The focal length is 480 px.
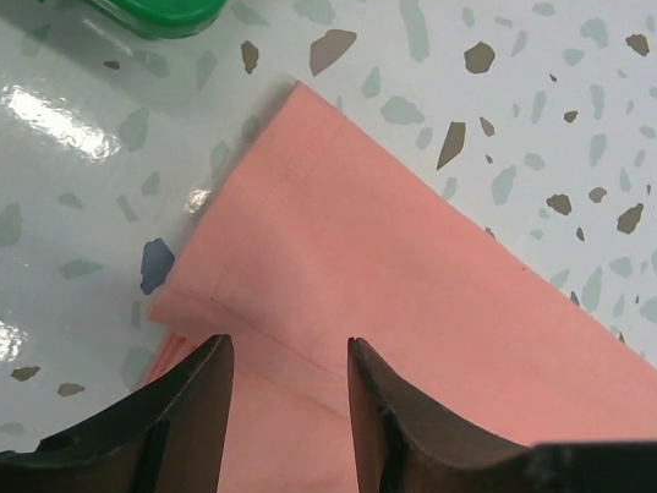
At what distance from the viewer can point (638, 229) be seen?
0.958ft

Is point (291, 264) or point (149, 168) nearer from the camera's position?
point (149, 168)

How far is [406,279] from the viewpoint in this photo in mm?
229

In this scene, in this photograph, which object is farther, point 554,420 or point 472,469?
point 554,420

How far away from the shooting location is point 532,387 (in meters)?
0.265

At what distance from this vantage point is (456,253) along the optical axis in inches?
9.43

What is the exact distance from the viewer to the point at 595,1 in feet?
0.876

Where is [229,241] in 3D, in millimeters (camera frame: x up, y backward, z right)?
(2, -191, -40)

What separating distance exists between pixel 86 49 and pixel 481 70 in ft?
0.580

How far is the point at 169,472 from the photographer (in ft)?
0.253

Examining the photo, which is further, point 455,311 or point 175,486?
point 455,311

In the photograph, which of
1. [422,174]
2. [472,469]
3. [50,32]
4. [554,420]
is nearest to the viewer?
[472,469]

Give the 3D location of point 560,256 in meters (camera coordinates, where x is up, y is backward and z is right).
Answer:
(-0.006, -0.268, 0.129)

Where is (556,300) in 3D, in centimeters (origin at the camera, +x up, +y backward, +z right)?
(-3.0, -26.8, 12.7)

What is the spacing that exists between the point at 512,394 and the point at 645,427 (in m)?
0.119

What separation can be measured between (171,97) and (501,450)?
0.168 meters

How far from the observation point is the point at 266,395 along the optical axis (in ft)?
0.668

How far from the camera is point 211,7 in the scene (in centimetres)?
12.9

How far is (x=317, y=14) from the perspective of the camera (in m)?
0.205

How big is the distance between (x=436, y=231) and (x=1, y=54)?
188mm

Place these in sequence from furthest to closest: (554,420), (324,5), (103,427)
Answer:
(554,420) → (324,5) → (103,427)

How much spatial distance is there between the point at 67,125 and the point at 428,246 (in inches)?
6.35

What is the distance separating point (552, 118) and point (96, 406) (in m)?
0.259
